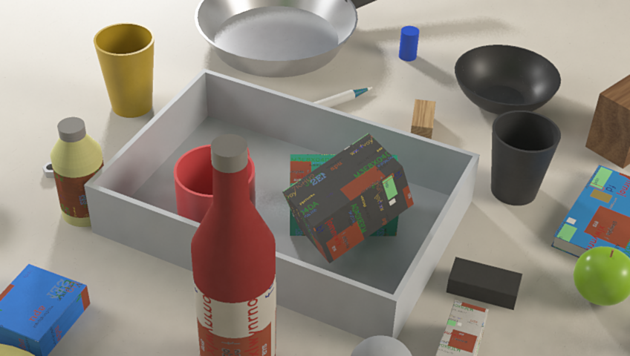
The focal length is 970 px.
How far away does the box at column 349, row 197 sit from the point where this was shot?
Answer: approximately 1011 mm
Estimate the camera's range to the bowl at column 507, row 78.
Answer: approximately 1385 mm
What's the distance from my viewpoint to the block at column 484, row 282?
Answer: approximately 1063 mm
